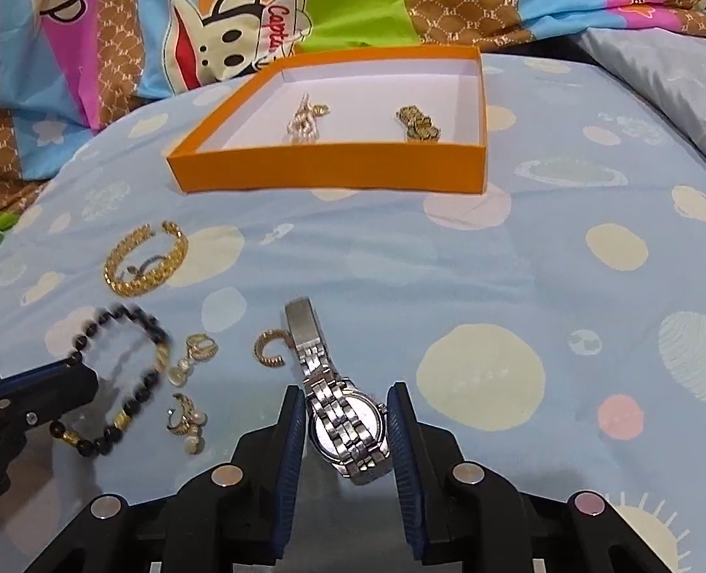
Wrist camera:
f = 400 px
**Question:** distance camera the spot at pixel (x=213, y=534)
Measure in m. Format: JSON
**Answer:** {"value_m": 0.060}

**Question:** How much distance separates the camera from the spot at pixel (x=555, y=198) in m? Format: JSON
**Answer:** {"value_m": 0.204}

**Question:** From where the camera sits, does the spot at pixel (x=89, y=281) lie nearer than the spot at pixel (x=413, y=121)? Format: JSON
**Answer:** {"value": true}

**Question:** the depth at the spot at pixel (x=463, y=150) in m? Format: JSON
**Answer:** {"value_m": 0.200}

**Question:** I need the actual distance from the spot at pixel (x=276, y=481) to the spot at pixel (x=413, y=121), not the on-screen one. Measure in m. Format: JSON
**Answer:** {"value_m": 0.257}

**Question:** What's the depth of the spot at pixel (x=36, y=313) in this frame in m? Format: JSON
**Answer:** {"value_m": 0.219}

